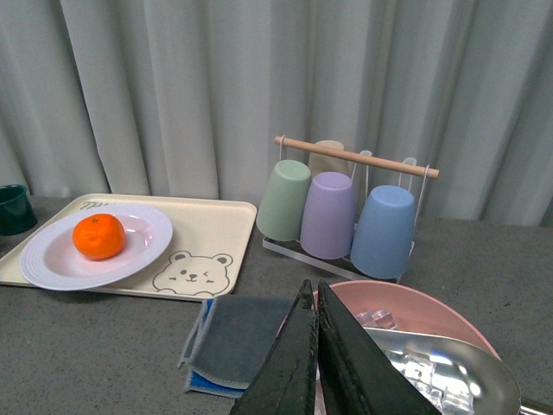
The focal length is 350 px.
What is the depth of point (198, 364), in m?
0.382
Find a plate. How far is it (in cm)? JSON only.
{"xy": [43, 260], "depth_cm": 52.0}
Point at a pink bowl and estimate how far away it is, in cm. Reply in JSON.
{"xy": [449, 321], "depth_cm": 34.3}
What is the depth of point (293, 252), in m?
0.570
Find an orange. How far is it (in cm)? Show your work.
Position in the image: (99, 236)
Endpoints: (92, 216), (106, 259)
Size in pixels = √((106 - 92)² + (259 - 216)²) = 45 px
True size ≈ 7.3 cm
Distance from the camera = focal length × true size / size in pixels = 350 × 7.3 / 45 = 56.8 cm
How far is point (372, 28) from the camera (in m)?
0.538
